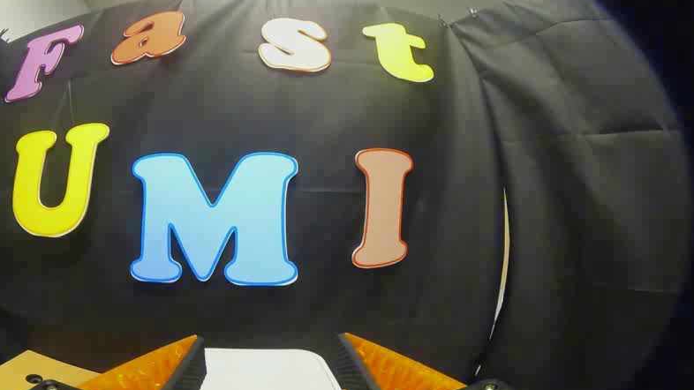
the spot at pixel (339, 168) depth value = 59 centimeters
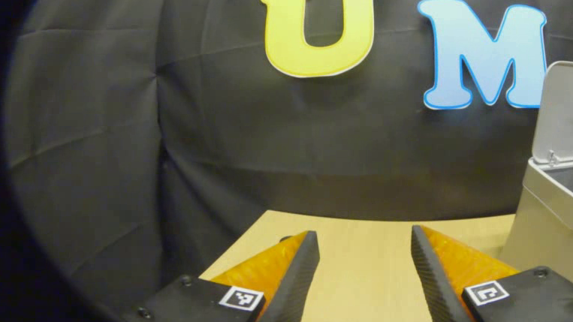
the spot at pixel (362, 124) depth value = 59 centimeters
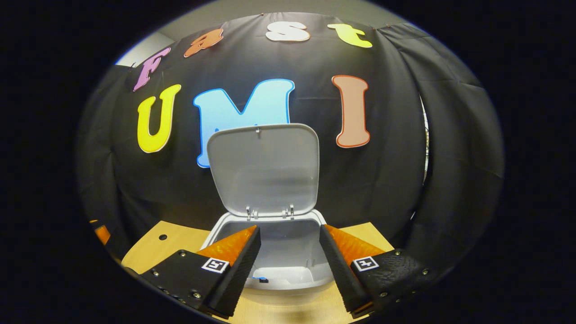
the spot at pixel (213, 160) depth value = 22 centimeters
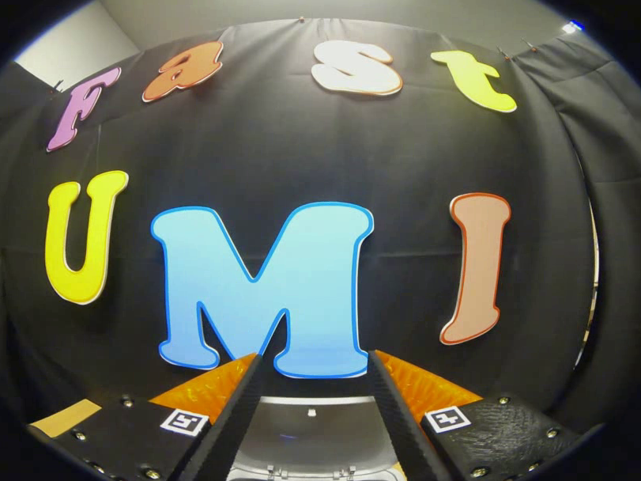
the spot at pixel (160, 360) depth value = 32 centimeters
